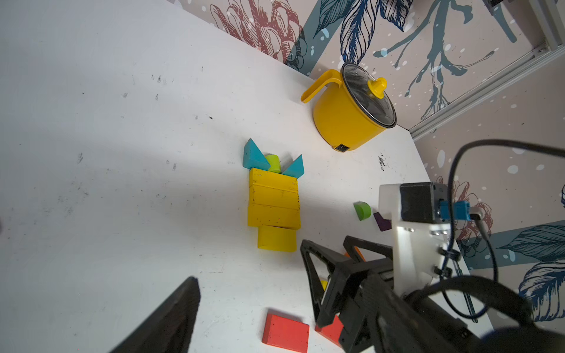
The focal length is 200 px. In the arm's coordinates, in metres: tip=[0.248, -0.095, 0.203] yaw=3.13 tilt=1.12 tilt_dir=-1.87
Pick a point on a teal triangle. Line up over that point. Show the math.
Teal triangle: at (254, 158)
Spot straight below the gripper: (198, 299)
Offset right in the picture ≈ 0.040 m
Offset up in the picture ≈ 0.184 m
Picture right, in the arm's axes = (cos(yaw), sin(yaw)) = (cos(3.13), sin(3.13)) = (-1.000, 0.012)
Picture up, in the arm's axes = (-sin(yaw), cos(yaw)) = (-0.012, -1.000)
Move = offset right × picture right + offset up × picture up = 0.040 × (-1.000, 0.012) + 0.184 × (-0.012, -1.000) = (-0.042, -0.184) m
Goal = tip + move = (0.248, -0.095) + (-0.042, -0.184) = (0.206, -0.279) m
Length of the move = √((-0.042)² + (-0.184)²) = 0.189 m
Already lined up (within 0.02 m)? 0.189 ≥ 0.02, so no
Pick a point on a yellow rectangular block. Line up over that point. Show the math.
Yellow rectangular block: at (263, 215)
Spot straight below the gripper: (198, 299)
Offset right in the picture ≈ 0.071 m
Offset up in the picture ≈ 0.105 m
Picture right, in the arm's axes = (cos(yaw), sin(yaw)) = (cos(3.13), sin(3.13)) = (-1.000, 0.012)
Picture up, in the arm's axes = (-sin(yaw), cos(yaw)) = (-0.012, -1.000)
Move = offset right × picture right + offset up × picture up = 0.071 × (-1.000, 0.012) + 0.105 × (-0.012, -1.000) = (-0.072, -0.104) m
Goal = tip + move = (0.248, -0.095) + (-0.072, -0.104) = (0.176, -0.199) m
Length of the move = √((-0.072)² + (-0.104)²) = 0.126 m
Already lined up (within 0.02 m)? 0.126 ≥ 0.02, so no
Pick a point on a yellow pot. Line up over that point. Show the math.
Yellow pot: at (354, 111)
Spot straight below the gripper: (198, 299)
Offset right in the picture ≈ 0.217 m
Offset up in the picture ≈ 0.314 m
Picture right, in the arm's axes = (cos(yaw), sin(yaw)) = (cos(3.13), sin(3.13)) = (-1.000, 0.012)
Picture up, in the arm's axes = (-sin(yaw), cos(yaw)) = (-0.012, -1.000)
Move = offset right × picture right + offset up × picture up = 0.217 × (-1.000, 0.012) + 0.314 × (-0.012, -1.000) = (-0.221, -0.311) m
Goal = tip + move = (0.248, -0.095) + (-0.221, -0.311) = (0.027, -0.406) m
Length of the move = √((-0.221)² + (-0.311)²) = 0.382 m
Already lined up (within 0.02 m)? 0.382 ≥ 0.02, so no
